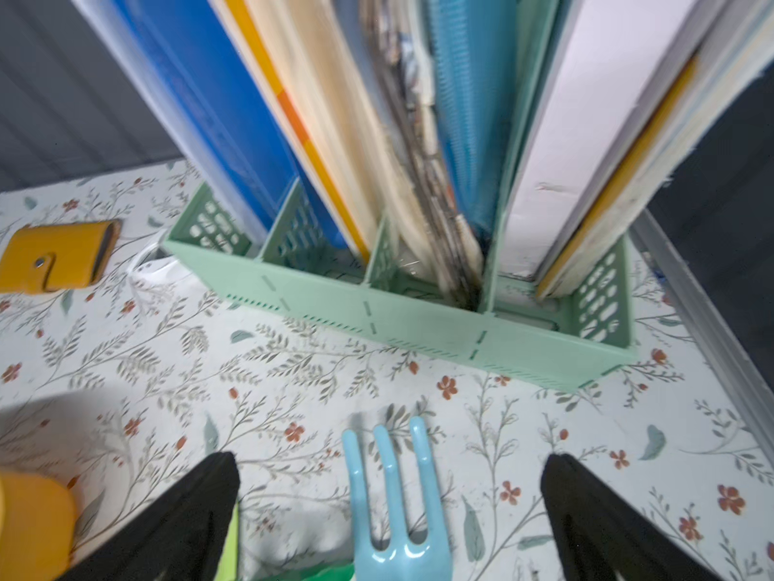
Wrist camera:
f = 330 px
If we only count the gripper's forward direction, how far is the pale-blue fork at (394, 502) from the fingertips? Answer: About 0.082 metres.
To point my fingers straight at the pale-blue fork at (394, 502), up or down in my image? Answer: Down.
